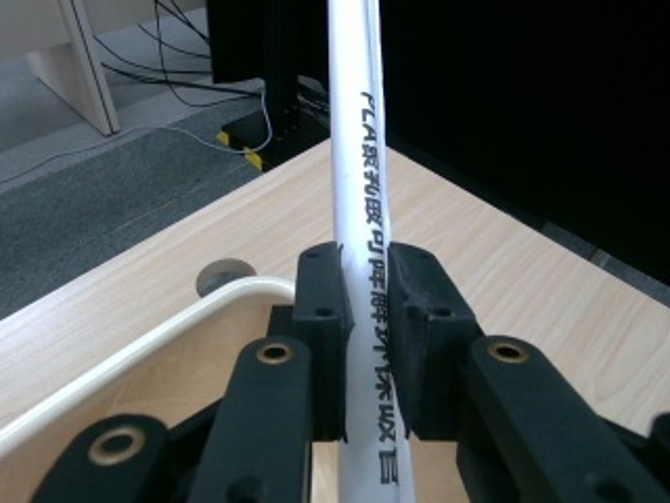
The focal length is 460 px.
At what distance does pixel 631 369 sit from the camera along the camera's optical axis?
1.121ft

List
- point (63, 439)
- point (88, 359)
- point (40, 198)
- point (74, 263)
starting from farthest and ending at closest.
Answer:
point (40, 198) > point (74, 263) > point (88, 359) > point (63, 439)

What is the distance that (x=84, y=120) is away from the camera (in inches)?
61.96

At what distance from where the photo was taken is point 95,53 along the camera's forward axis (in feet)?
4.484

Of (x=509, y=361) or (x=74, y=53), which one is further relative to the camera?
(x=74, y=53)

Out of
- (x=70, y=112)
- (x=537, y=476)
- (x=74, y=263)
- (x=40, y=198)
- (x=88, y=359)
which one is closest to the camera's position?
(x=537, y=476)

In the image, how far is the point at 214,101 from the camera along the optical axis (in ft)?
5.577

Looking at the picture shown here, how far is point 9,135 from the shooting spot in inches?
58.73

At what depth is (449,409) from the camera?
3.17 inches

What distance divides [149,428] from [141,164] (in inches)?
60.20

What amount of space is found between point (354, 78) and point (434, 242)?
298 mm

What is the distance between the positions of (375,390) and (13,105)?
198.0 centimetres

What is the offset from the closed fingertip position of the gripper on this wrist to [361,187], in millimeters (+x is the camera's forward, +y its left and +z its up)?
(2, 1, 24)

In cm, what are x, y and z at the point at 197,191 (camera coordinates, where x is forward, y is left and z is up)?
(137.3, 41.6, 18.1)

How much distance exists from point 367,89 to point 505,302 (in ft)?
0.955

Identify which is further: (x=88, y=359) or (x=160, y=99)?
(x=160, y=99)

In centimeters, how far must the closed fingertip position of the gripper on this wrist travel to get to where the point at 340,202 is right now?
2.1

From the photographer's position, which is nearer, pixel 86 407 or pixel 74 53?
pixel 86 407

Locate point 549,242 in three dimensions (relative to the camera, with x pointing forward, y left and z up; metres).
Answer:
(0.426, -0.200, 0.009)

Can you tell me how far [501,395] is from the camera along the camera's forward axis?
0.062 m

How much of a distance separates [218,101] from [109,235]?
724 mm

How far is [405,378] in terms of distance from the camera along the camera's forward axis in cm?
8.6

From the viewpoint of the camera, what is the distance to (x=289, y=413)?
5.9 centimetres

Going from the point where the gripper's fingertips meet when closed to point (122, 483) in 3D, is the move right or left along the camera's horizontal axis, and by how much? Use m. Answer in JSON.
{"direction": "left", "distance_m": 0.032}

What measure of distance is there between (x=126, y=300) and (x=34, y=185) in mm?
1259

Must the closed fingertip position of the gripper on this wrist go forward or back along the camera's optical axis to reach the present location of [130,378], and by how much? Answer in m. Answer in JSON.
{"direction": "forward", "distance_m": 0.048}

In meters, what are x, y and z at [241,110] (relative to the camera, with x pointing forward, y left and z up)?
(1.678, 0.345, 0.524)
